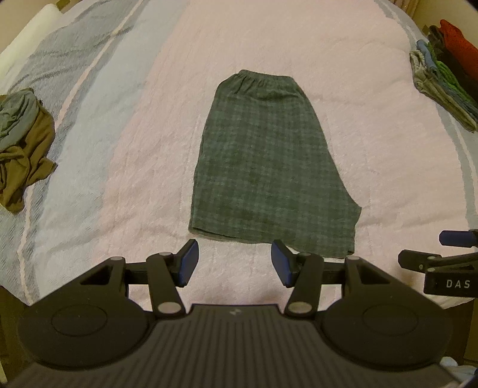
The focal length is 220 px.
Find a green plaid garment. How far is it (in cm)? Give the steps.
Position in the image: (268, 181)
Endpoints: (200, 148), (337, 172)
Apparent size = sqrt((337 - 200)^2 + (172 - 148)^2) = 139 px
Actual size: about 25.3 cm
Depth = focal length * actual size / apparent size = 220 * 25.3 / 139 = 40.0 cm
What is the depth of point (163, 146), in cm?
41.5
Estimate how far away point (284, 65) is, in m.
0.464
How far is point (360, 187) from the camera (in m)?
0.362
